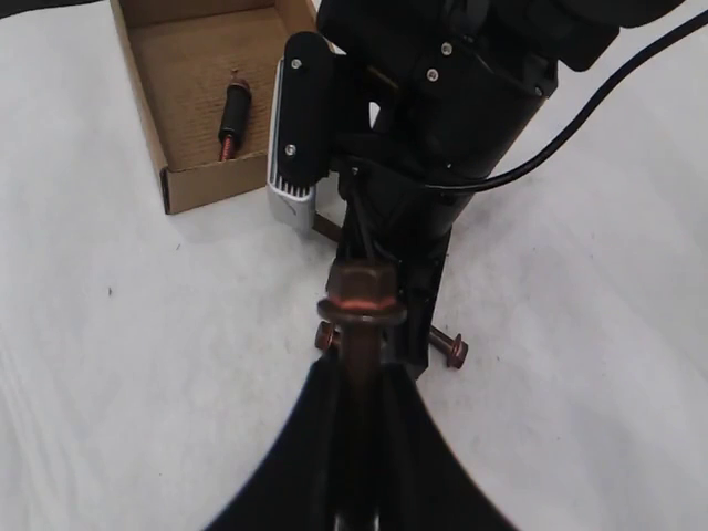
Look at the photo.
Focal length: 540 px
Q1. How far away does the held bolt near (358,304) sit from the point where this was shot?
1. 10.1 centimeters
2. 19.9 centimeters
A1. 1. 10.1 centimeters

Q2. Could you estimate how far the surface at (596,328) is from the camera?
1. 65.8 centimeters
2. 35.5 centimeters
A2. 2. 35.5 centimeters

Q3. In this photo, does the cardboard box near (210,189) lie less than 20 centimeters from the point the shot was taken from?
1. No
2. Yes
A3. 1. No

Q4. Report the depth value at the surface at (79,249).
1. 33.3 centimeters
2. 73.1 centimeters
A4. 1. 33.3 centimeters

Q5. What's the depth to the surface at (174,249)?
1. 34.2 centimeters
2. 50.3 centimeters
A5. 1. 34.2 centimeters

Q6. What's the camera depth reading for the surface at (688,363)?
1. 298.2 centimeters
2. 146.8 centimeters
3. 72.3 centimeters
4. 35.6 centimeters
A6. 4. 35.6 centimeters

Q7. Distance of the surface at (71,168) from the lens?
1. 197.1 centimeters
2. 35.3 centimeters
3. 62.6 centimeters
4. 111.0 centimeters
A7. 2. 35.3 centimeters

